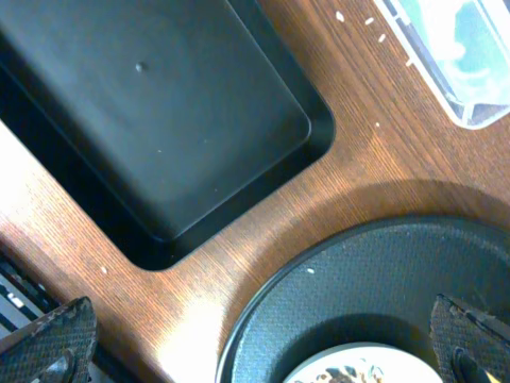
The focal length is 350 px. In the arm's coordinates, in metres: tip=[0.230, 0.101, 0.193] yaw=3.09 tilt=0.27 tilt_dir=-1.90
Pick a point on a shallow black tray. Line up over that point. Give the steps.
Shallow black tray: at (138, 117)
Where the gripper would land: (248, 185)
Gap right in the image: about -0.089 m
Gap up in the image: about 0.056 m
Image right, in the arm's axes = (cos(yaw), sin(yaw)) = (cos(3.09), sin(3.09)) = (-0.999, 0.052)
Image up, in the arm's axes = (-sin(yaw), cos(yaw)) = (-0.052, -0.999)
Move = gap right * image right + gap up * image up = -0.089 * (-0.999, 0.052) + 0.056 * (-0.052, -0.999) = (0.086, -0.061) m
Target = tip + move = (0.230, 0.101) + (0.086, -0.061) = (0.316, 0.040) m
Length of the move = sqrt(0.086^2 + (-0.061)^2) = 0.105 m
Lined up already (within 0.02 m)? 0.105 >= 0.02, so no
